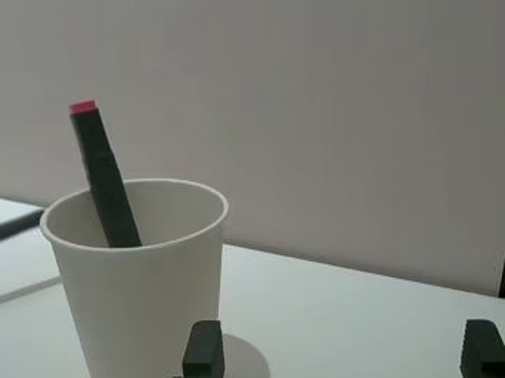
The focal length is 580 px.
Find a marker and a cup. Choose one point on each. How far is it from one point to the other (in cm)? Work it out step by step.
Marker: at (105, 182), depth: about 29.8 cm
Cup: at (138, 300), depth: about 25.6 cm
Offset in the image plane: about 6.2 cm
Depth offset = 29.8 - 25.6 = 4.2 cm
Total distance = sqrt(offset in the image plane^2 + depth offset^2) = sqrt(6.2^2 + 4.2^2) = 7.5 cm
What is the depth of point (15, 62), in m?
0.52
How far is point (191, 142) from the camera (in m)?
0.48
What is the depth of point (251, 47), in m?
0.43
